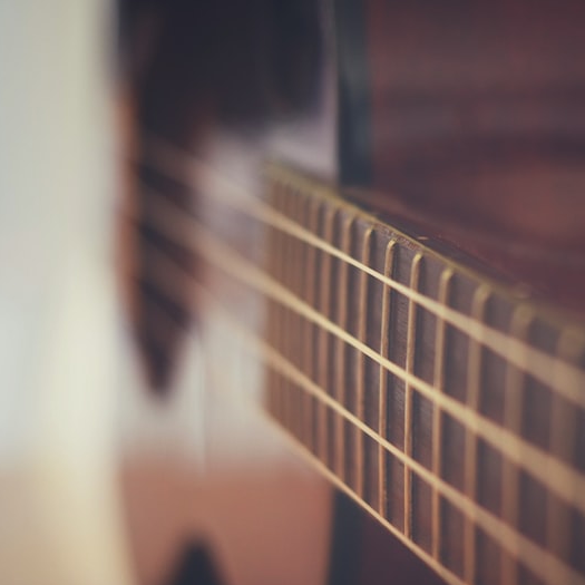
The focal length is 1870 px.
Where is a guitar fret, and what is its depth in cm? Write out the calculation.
Location: (438, 416)
Edges: (434, 558), (447, 269)
Span in pixels = sqrt((447 - 434)**2 + (558 - 269)**2) = 289 px
True span ~ 5.1 cm
Distance = focal length * true span / span in pixels = 1870 * 5.1 / 289 = 33.0 cm
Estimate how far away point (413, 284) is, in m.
0.339
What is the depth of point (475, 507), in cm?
31.7
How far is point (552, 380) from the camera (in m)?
0.291
